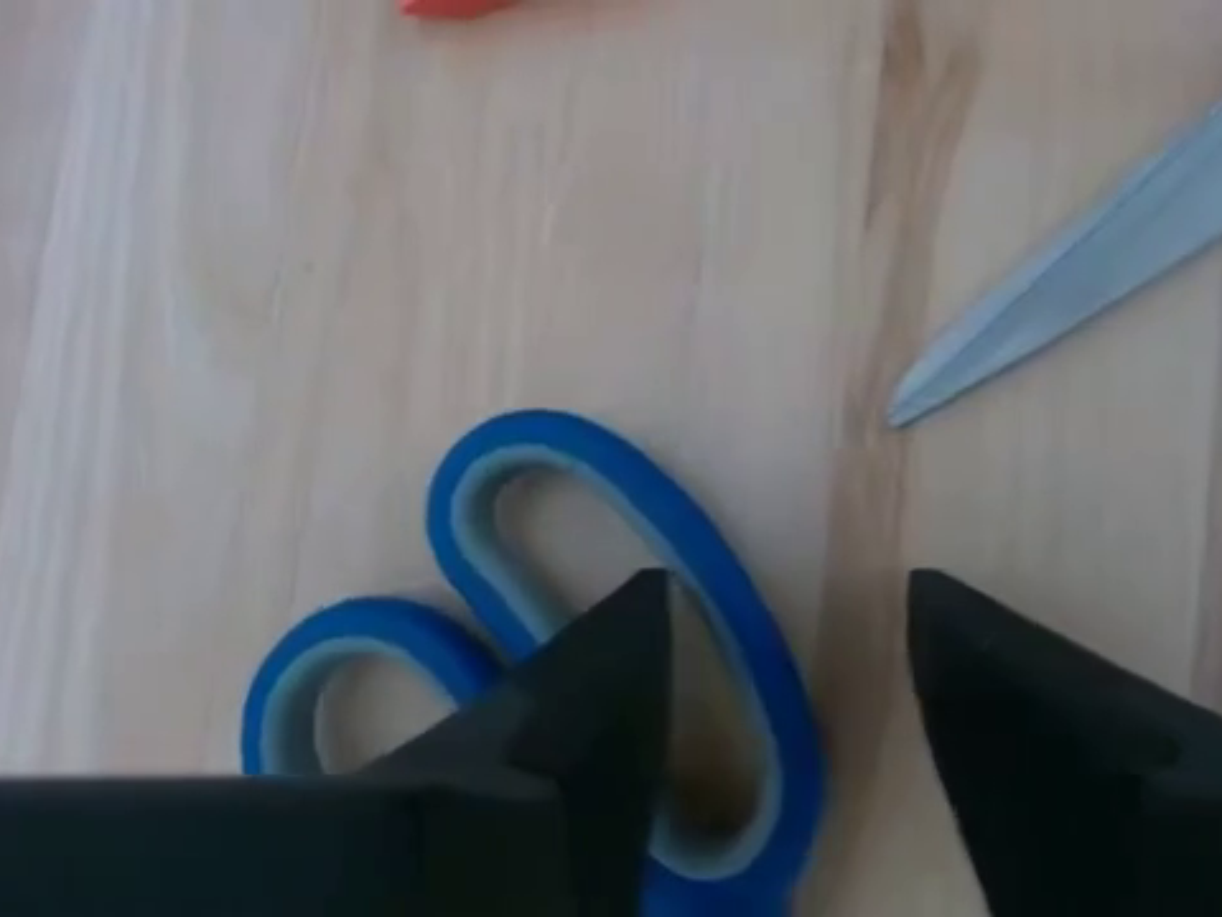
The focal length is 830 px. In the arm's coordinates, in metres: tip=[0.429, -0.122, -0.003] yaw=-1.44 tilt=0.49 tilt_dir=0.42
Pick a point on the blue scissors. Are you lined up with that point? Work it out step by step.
Blue scissors: at (775, 683)
Spot straight below the gripper: (793, 608)
Error right in the image ~ -0.002 m
Error up in the image ~ -0.010 m
Image right, in the arm's axes = (cos(yaw), sin(yaw)) = (cos(-1.44), sin(-1.44)) = (0.130, -0.991)
Image up, in the arm's axes = (-sin(yaw), cos(yaw)) = (0.991, 0.130)
Move = error right * image right + error up * image up = -0.002 * (0.130, -0.991) + (-0.010) * (0.991, 0.130) = (-0.010, 0.001) m
Target = tip + move = (0.429, -0.122) + (-0.010, 0.001) = (0.419, -0.121) m
Distance to move = sqrt((-0.010)**2 + 0.001**2) = 0.010 m
Lined up (within 0.02 m)? 0.010 < 0.02, so yes
